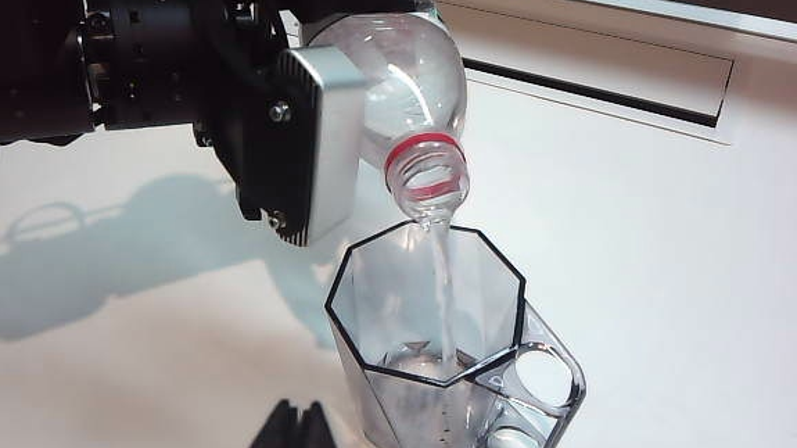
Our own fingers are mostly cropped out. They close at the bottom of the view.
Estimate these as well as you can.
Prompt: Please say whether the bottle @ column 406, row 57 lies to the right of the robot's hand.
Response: Yes

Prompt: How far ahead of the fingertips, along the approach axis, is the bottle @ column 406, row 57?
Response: I'd say 17.8 cm.

